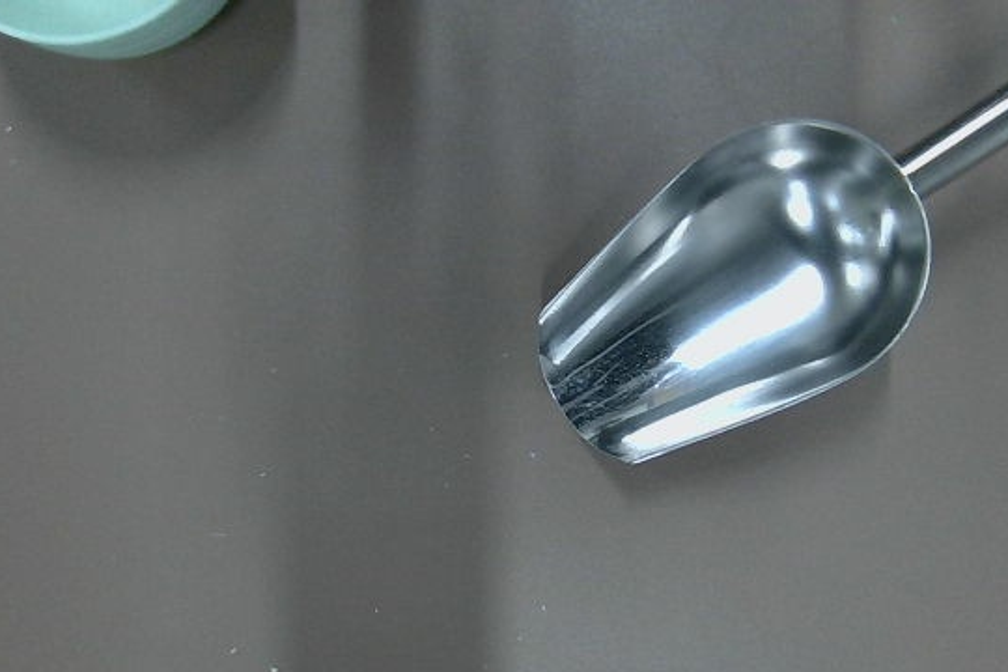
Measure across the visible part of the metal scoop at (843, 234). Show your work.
Actual size ≈ 8.5 cm
Edges: (798, 122), (889, 345)
Size in the image = √((889 - 798)² + (345 - 122)²) = 241 px
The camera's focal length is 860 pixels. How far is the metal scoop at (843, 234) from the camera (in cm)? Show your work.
Depth = focal length × actual size / size in the image = 860 × 8.5 / 241 = 30.3 cm
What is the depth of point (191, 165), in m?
0.366
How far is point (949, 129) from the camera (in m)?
0.294
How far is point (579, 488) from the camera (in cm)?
35.1
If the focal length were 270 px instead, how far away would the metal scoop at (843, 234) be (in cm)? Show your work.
Depth = focal length × actual size / size in the image = 270 × 8.5 / 241 = 9.5 cm
